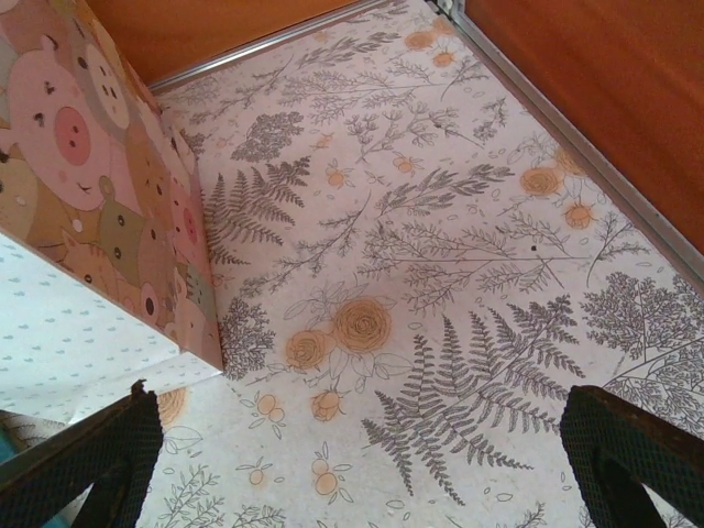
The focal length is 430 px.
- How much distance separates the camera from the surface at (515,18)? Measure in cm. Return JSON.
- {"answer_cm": 40.3}
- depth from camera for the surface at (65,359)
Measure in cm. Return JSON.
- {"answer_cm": 21.4}
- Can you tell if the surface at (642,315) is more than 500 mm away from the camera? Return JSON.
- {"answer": false}
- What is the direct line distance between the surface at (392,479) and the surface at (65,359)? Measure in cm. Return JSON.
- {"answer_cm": 18.5}
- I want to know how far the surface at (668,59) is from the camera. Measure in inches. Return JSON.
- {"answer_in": 10.8}
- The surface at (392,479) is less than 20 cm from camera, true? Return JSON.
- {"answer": false}
